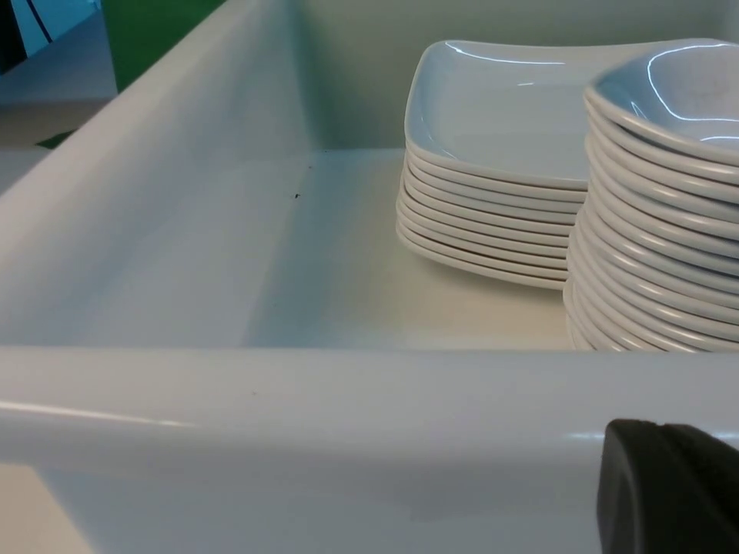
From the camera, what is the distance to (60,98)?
81.5 centimetres

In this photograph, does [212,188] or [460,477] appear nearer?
[460,477]

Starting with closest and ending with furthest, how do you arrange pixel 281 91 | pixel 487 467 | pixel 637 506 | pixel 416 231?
pixel 637 506 < pixel 487 467 < pixel 416 231 < pixel 281 91

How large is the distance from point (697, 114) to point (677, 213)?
9.2cm

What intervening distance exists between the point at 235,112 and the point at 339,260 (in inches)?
4.43

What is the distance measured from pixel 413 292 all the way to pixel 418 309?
1.9 cm

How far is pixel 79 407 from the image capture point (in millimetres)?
155

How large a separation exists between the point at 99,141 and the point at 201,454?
0.601 feet

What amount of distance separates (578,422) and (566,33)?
0.496m

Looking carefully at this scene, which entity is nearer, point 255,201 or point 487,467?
point 487,467

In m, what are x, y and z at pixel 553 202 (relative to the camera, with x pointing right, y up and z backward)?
(0.096, 0.039, -0.357)

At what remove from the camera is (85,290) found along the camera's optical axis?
9.91 inches

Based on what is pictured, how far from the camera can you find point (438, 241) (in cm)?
39.8

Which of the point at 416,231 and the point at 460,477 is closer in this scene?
the point at 460,477

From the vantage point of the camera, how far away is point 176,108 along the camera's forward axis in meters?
0.342

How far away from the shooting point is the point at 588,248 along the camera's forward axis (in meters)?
0.275

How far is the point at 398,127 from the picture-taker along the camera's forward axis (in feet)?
1.984

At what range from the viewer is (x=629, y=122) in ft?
0.764

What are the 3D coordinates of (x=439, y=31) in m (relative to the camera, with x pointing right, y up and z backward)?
(0.056, 0.198, -0.564)

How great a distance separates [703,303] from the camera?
0.235 metres

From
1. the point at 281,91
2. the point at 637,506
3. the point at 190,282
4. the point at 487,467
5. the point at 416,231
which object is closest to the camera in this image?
the point at 637,506

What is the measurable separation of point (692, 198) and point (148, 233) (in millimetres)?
215

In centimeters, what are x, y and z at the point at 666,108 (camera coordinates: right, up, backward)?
(12.6, 7.2, -29.4)
